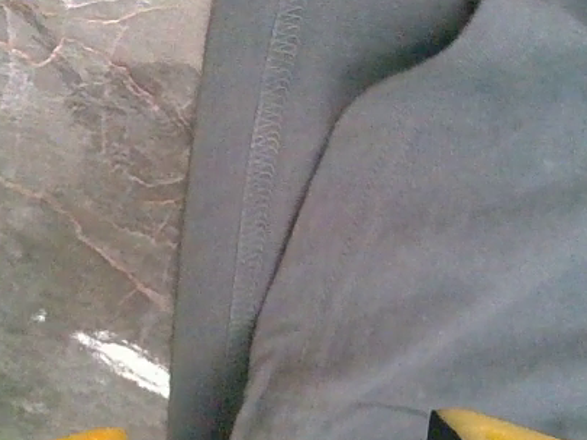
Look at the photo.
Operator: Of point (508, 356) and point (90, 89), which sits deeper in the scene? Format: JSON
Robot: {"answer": "point (508, 356)"}
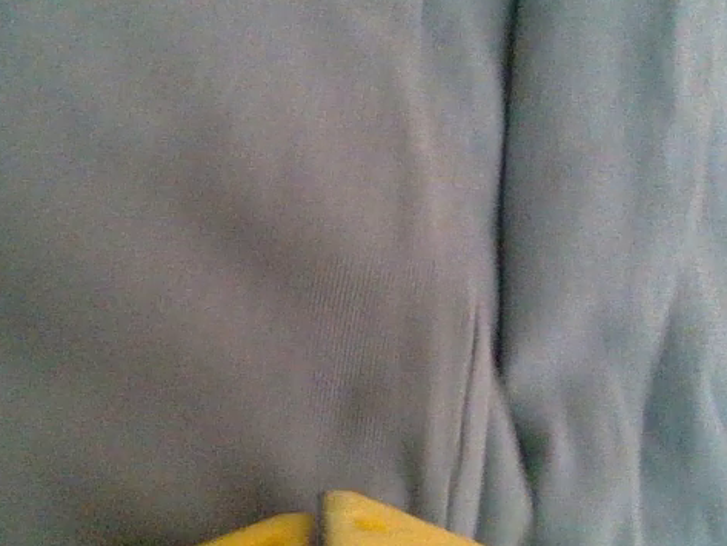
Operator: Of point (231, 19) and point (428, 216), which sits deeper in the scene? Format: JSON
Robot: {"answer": "point (428, 216)"}
